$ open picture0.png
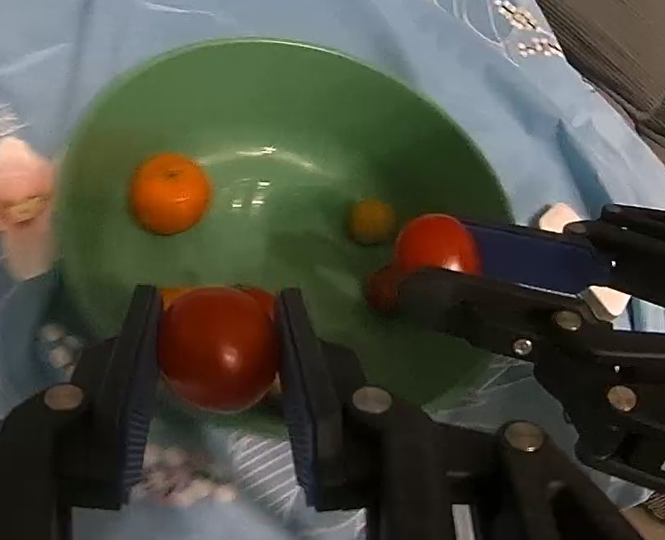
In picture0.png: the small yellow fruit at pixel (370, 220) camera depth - 29 cm
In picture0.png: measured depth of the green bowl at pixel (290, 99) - 28 cm
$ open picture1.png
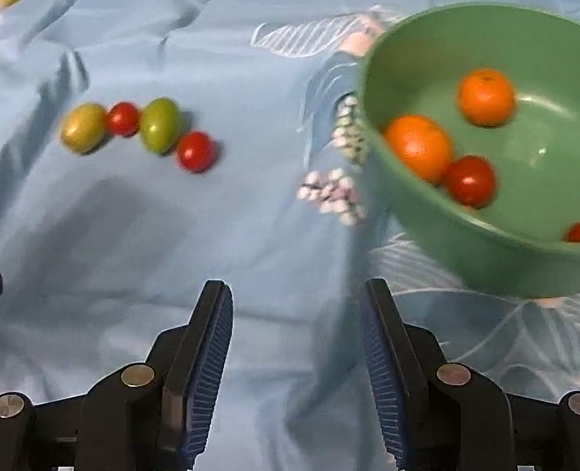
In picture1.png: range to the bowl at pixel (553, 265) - 17 cm
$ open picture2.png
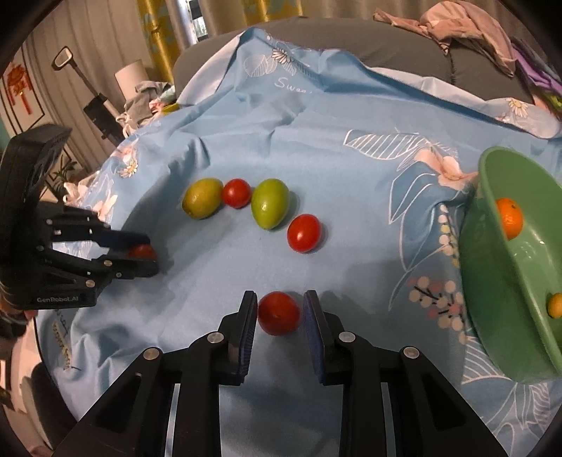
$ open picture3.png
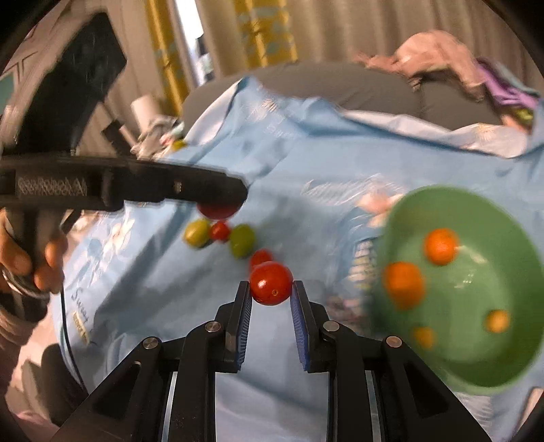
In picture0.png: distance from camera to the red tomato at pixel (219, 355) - 10 cm
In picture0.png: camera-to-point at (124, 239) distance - 24 cm
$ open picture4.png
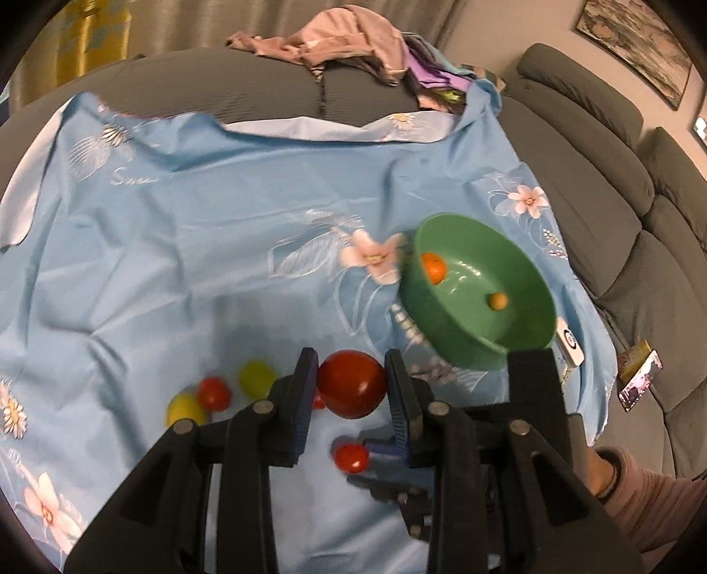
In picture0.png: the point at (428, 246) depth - 15 cm
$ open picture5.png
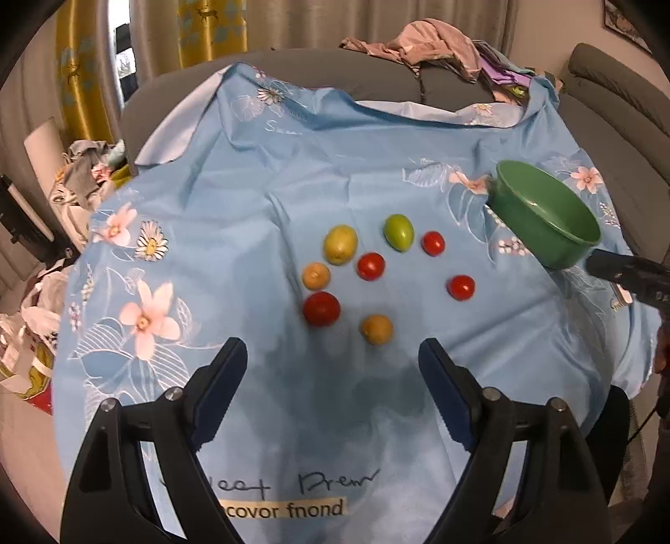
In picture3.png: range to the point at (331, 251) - 23 cm
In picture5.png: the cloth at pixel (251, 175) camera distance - 37 cm
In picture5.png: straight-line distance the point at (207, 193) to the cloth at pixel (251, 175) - 9 cm
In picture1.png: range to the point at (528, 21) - 25 cm
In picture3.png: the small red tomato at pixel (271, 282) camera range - 11 cm
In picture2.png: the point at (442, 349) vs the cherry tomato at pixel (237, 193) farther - The cherry tomato at pixel (237, 193)
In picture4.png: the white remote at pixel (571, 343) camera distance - 35 cm
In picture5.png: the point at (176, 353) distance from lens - 19 cm
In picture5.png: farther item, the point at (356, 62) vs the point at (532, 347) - The point at (356, 62)
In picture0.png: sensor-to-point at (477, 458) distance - 8 cm
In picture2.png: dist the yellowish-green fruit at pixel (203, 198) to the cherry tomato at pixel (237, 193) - 3 cm
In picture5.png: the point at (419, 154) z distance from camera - 45 cm
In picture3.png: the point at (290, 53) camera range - 71 cm
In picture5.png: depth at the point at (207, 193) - 31 cm
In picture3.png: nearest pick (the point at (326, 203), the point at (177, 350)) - The point at (177, 350)
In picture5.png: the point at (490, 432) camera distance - 5 cm
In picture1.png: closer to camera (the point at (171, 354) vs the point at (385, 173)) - The point at (171, 354)
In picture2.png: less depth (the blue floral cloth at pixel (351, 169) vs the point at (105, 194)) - The blue floral cloth at pixel (351, 169)
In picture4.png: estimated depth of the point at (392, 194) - 40 cm
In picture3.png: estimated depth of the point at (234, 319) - 8 cm
